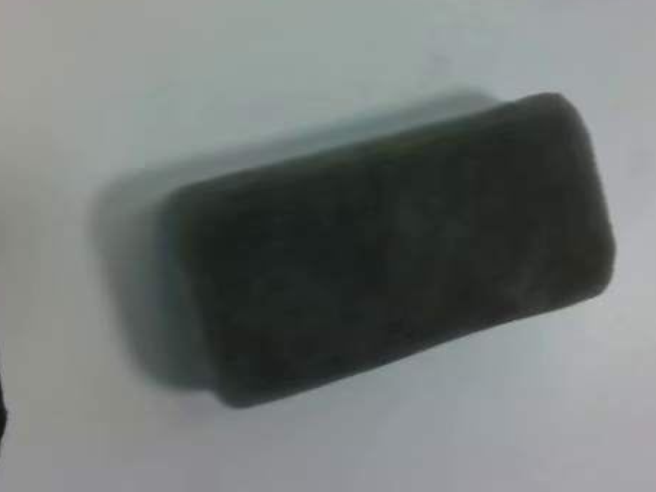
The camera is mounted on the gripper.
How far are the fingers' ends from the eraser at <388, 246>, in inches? 3.6 inches
